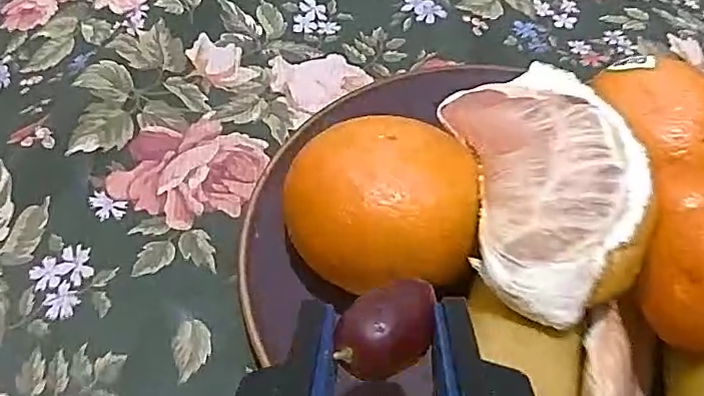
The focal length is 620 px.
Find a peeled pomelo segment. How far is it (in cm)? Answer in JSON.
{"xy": [553, 199], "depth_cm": 15.7}
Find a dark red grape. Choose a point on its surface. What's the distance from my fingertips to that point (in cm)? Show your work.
Where the fingertips would meet: pixel (387, 324), depth: about 13.1 cm
Dark red grape: pixel (385, 339), depth: about 11.5 cm
Ahead = object depth - fingertip depth = 11.5 - 13.1 = -1.6 cm
Right of the fingertips: about 0.0 cm
Down from the fingertips: about -0.1 cm
Distance = sqrt(ahead^2 + right^2 + down^2) = sqrt((-1.6)^2 + 0.0^2 + (-0.1)^2) = 1.6 cm
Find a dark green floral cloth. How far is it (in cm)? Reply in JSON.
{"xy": [147, 38], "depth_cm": 26.5}
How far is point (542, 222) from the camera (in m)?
0.152
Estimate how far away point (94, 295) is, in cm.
17.5
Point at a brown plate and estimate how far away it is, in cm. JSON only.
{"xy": [259, 259], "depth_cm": 18.7}
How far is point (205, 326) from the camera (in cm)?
17.8
